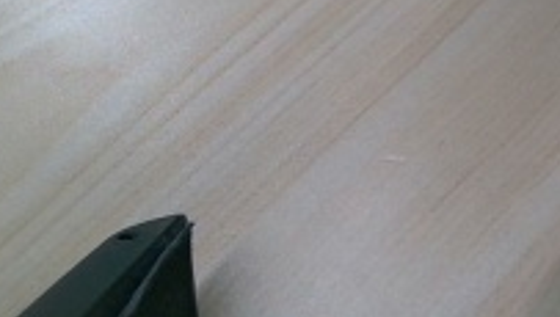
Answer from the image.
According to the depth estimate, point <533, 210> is 11 centimeters from the camera.
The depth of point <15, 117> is 14 centimeters.
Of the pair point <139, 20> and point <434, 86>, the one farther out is point <139, 20>.
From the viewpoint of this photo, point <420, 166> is 12 centimeters away.
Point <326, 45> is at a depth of 14 centimeters.
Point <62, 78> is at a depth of 14 centimeters.
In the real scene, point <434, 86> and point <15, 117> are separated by 9 centimeters, point to point.
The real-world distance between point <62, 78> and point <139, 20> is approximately 2 centimeters.
